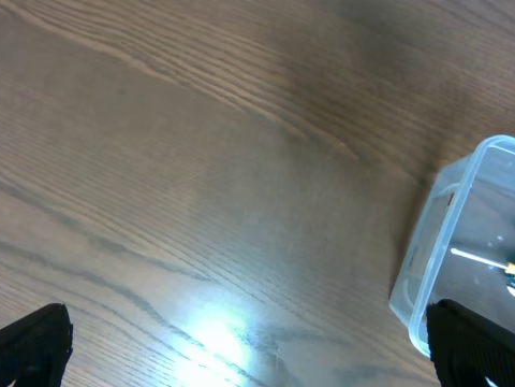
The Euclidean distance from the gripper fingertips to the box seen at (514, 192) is 38 centimeters.
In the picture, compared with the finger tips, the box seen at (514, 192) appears higher.
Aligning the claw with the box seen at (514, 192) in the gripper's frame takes 27 centimeters right and 9 centimeters down.
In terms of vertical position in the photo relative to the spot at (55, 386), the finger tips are further up.
